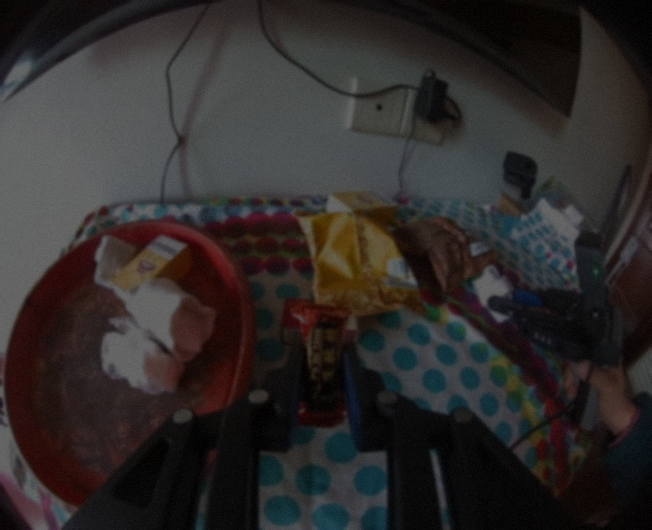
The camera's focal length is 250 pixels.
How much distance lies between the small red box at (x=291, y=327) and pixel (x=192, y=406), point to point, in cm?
10.4 centimetres.
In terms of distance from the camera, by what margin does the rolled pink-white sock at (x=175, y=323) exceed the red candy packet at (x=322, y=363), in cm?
4.8 centimetres.
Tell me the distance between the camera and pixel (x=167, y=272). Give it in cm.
22.2 centimetres.
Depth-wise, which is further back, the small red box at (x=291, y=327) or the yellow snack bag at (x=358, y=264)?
The yellow snack bag.
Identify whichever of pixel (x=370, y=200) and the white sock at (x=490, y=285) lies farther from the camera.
Pixel (x=370, y=200).
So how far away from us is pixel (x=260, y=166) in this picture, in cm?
33.7 centimetres.
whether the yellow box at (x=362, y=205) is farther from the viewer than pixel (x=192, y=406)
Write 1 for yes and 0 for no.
1
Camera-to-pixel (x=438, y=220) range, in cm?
28.4 centimetres.
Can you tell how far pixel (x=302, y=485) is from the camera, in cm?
13.1 centimetres.
